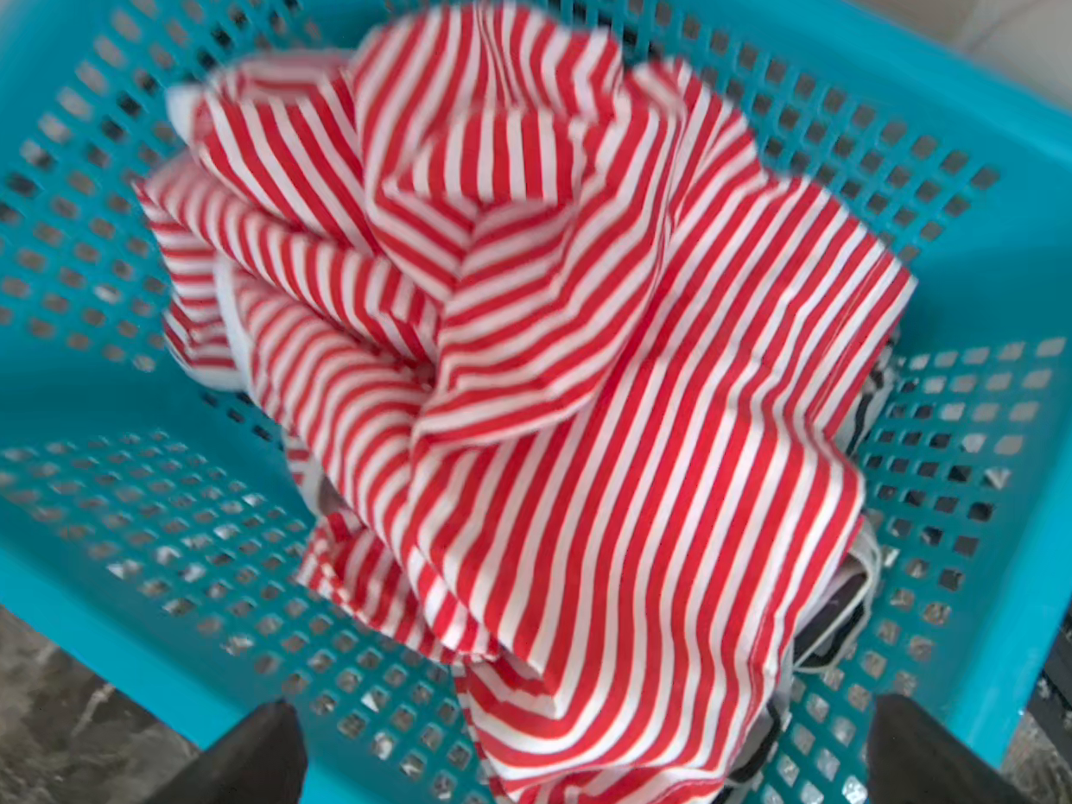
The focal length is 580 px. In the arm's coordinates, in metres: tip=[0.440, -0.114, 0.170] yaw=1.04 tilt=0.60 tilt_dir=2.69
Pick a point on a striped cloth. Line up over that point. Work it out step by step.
Striped cloth: pixel (542, 319)
Spot straight below the gripper: (593, 625)
Offset right in the picture ≈ -0.015 m
Offset up in the picture ≈ 0.084 m
Picture right, in the arm's axes = (cos(yaw), sin(yaw)) = (cos(1.04), sin(1.04)) = (0.506, 0.862)
Picture up, in the arm's axes = (-sin(yaw), cos(yaw)) = (-0.862, 0.506)
Move = offset right * picture right + offset up * picture up = -0.015 * (0.506, 0.862) + 0.084 * (-0.862, 0.506) = (-0.080, 0.030) m
New position = tip + move = (0.440, -0.114) + (-0.080, 0.030) = (0.360, -0.084) m
Length of the move = sqrt((-0.080)^2 + 0.030^2) = 0.085 m
Lined up before the move (within 0.02 m)? 0.085 >= 0.02, so no
